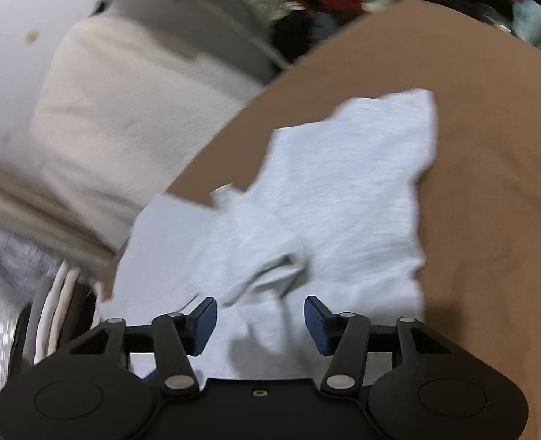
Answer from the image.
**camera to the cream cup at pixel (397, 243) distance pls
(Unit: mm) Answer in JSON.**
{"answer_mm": null}

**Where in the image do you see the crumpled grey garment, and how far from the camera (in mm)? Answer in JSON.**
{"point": [336, 189], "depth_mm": 221}

